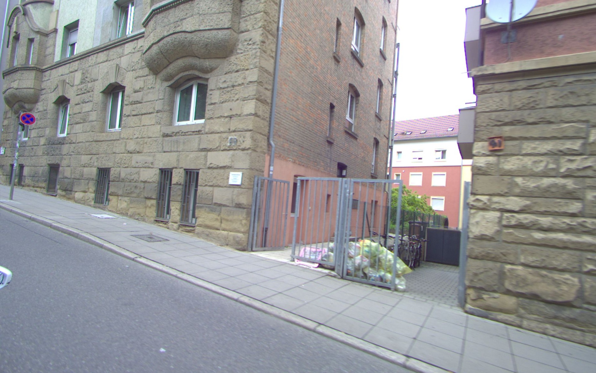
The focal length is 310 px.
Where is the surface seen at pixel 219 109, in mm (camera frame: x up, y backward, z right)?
(2223, -8261, -2155)

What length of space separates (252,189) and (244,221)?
79 cm

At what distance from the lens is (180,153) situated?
8.90m

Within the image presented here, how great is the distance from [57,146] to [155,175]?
7093 millimetres

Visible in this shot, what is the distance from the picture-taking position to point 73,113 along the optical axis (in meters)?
12.5

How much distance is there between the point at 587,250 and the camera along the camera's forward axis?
4271 millimetres

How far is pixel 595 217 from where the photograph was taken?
425 cm

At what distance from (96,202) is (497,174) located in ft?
40.5

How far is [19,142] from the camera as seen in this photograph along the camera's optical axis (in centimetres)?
1539

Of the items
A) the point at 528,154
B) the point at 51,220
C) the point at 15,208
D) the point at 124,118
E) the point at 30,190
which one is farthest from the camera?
the point at 30,190

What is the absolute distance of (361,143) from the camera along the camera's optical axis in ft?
47.5

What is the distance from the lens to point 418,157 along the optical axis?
39584 millimetres

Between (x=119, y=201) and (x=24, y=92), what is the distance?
30.1 feet

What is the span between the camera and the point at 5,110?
16639mm

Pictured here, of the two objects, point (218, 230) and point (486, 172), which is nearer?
point (486, 172)

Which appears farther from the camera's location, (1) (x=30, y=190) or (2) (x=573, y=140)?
(1) (x=30, y=190)

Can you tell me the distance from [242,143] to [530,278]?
6248 millimetres

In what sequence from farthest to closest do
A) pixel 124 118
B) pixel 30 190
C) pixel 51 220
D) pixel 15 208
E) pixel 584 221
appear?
pixel 30 190
pixel 124 118
pixel 15 208
pixel 51 220
pixel 584 221

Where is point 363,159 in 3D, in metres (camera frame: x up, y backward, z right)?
(1.65, -14.80, 3.08)

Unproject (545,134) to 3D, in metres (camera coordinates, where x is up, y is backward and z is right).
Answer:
(0.87, -4.60, 3.70)

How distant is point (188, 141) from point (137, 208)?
2.90 metres

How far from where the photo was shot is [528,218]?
4593mm

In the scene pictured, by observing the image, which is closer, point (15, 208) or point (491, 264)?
point (491, 264)
